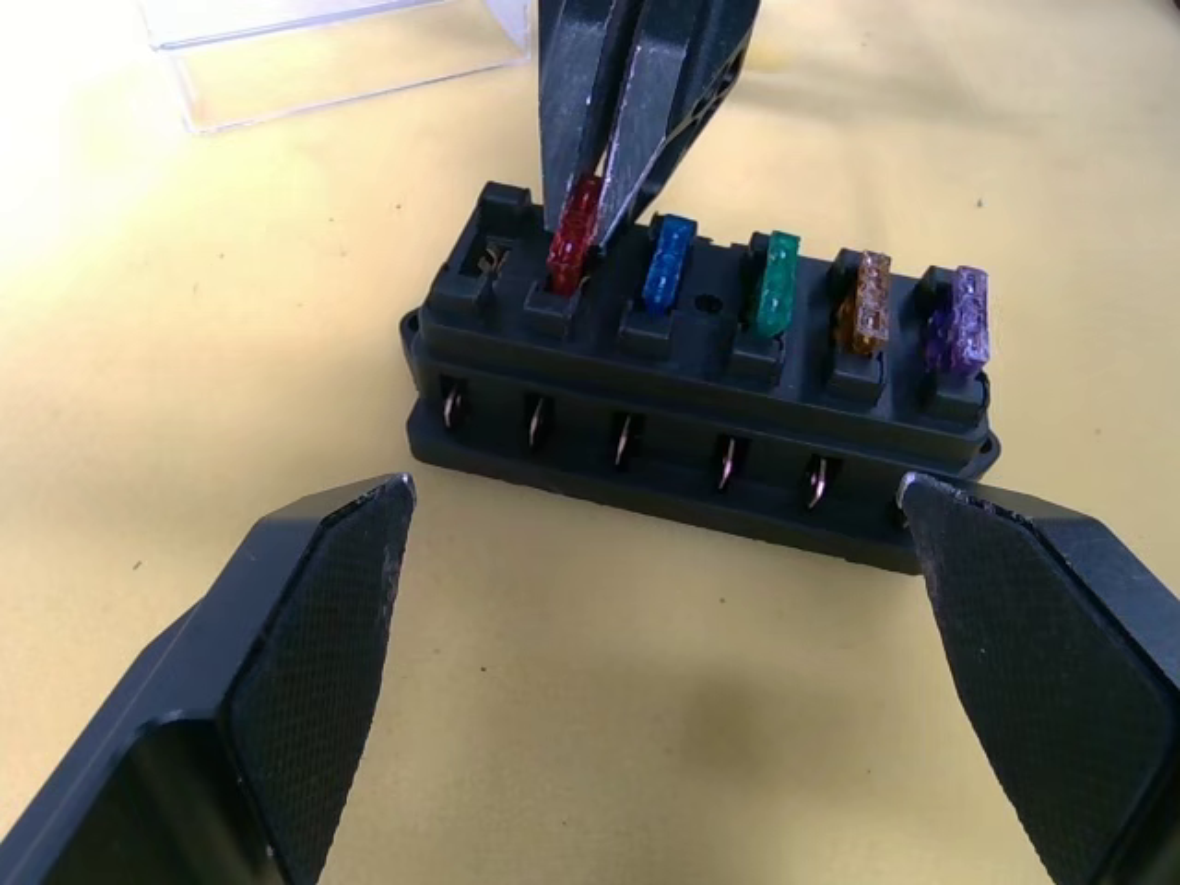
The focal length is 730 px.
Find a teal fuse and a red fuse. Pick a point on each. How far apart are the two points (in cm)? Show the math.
Teal fuse: at (777, 294), depth ≈ 11.9 cm
Red fuse: at (579, 220), depth ≈ 11.9 cm
Gap across the image ≈ 3.5 cm
Depth gap = 11.9 - 11.9 = 0.0 cm
Distance = √(gap across the image² + depth gap²) = √(3.5² + 0.0²) = 3.5 cm
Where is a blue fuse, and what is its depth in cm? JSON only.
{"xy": [677, 231], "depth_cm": 12.4}
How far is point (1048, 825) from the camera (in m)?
0.070
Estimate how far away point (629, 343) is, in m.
0.118
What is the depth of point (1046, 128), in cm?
21.7
